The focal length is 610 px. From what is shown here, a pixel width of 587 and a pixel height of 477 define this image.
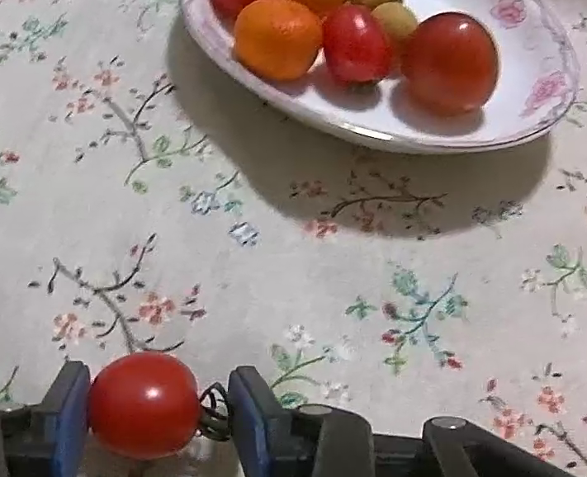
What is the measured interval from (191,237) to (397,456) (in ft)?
0.433

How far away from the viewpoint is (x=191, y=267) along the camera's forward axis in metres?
0.203

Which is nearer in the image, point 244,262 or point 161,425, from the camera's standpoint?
point 161,425

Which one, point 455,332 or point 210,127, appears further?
point 210,127

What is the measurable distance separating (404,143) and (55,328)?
0.129 m

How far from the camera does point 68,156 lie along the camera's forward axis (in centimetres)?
22.4

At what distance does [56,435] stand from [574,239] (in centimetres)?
21.1

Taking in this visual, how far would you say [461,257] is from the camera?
0.221m

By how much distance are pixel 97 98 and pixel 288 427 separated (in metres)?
0.186

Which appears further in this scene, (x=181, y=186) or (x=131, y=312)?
(x=181, y=186)

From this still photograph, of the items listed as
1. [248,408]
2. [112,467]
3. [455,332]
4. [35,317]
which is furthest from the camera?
[455,332]

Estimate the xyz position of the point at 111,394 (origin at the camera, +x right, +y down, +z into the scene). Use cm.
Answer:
(-3.9, 3.4, 12.8)

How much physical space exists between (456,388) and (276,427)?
0.103m

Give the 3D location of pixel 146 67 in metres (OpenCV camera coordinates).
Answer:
(-0.063, -0.076, 0.257)

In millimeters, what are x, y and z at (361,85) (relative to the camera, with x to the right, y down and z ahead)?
(30, -63, 250)

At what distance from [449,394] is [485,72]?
0.420ft

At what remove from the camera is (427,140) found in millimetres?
204

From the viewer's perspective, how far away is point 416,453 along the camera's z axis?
0.315 ft

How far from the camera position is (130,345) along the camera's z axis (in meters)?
0.183

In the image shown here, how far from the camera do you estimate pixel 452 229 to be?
0.749 feet

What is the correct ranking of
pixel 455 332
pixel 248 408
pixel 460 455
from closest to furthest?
pixel 460 455
pixel 248 408
pixel 455 332

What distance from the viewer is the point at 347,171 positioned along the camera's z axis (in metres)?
0.240

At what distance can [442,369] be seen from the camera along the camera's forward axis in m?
0.194
